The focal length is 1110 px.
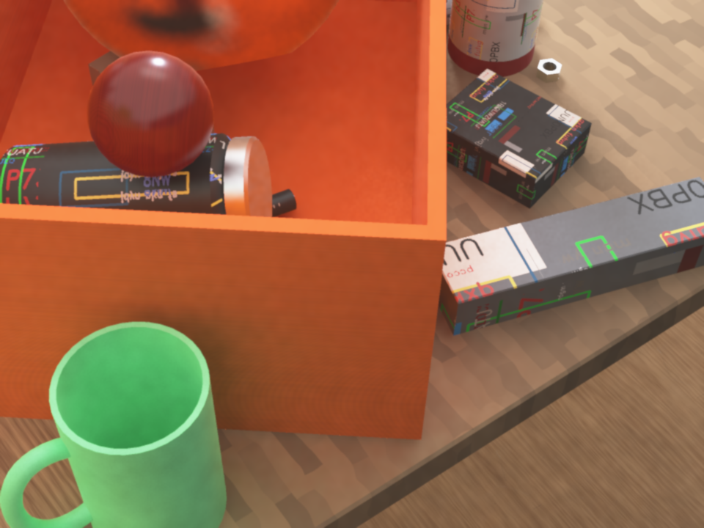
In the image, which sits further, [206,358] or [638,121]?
[638,121]

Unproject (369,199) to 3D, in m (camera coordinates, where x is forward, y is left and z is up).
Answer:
(0.733, -0.011, 0.043)

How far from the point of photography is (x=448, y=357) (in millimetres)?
657

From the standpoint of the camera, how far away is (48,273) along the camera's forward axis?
522mm

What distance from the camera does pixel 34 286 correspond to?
1.740 feet

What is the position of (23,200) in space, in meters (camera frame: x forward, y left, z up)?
(0.625, 0.185, 0.036)

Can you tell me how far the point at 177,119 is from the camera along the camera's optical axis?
22.26 inches

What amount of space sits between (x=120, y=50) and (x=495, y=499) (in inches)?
39.65

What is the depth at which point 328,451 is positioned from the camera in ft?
2.019

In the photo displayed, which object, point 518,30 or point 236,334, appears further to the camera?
point 518,30

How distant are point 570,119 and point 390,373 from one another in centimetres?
26.6

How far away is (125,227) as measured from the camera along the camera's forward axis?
19.44 inches

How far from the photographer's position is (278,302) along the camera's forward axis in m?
0.530

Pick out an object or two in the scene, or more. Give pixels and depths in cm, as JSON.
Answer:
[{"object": "ball", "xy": [149, 114], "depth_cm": 56.0}]

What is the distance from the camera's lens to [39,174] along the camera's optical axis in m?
0.626

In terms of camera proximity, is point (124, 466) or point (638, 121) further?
point (638, 121)

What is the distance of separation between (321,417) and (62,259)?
6.81 inches

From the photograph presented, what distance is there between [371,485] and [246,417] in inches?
3.06
